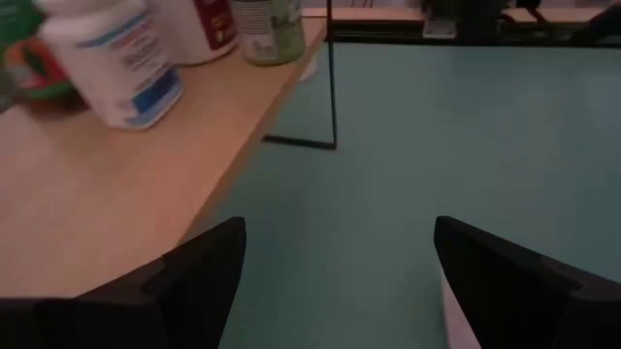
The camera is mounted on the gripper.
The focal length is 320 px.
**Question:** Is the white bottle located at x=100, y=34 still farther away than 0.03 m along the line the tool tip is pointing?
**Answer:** yes

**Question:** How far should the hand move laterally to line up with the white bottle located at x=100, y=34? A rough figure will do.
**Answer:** left 0.12 m

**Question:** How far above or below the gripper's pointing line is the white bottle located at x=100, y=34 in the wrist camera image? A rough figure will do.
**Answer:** up 0.07 m

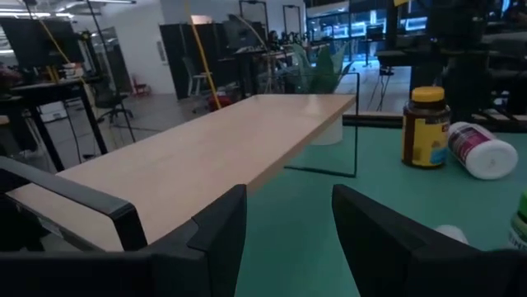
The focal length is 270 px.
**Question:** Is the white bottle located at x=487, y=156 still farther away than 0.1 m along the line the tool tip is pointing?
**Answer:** yes

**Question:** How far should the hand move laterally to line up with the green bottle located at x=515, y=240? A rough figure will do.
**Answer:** right 0.21 m

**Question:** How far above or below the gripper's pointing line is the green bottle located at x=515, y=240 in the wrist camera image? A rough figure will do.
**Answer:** down 0.10 m

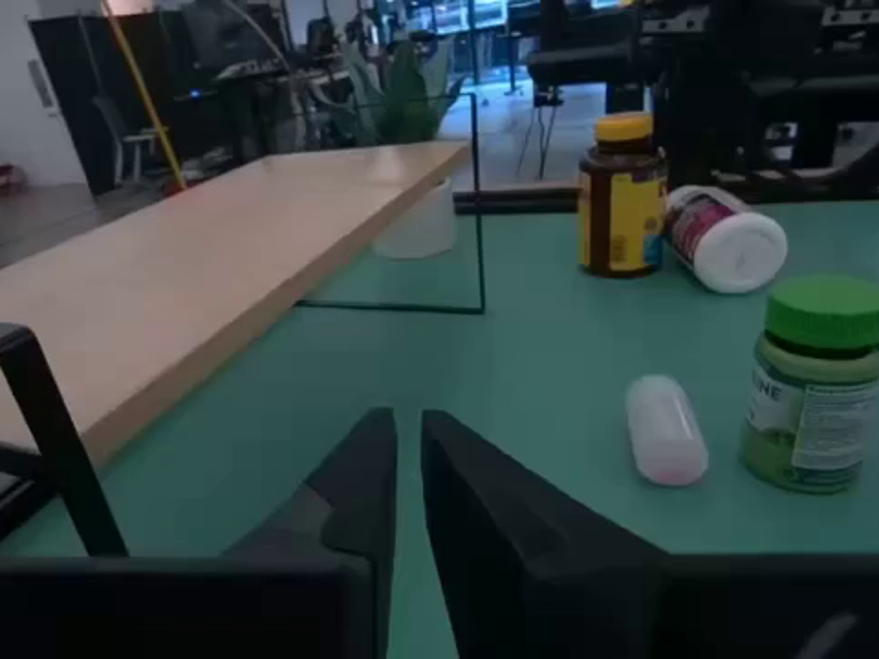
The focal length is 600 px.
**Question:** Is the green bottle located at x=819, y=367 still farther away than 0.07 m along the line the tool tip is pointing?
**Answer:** yes

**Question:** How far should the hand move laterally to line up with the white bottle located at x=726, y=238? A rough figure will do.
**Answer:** right 0.27 m

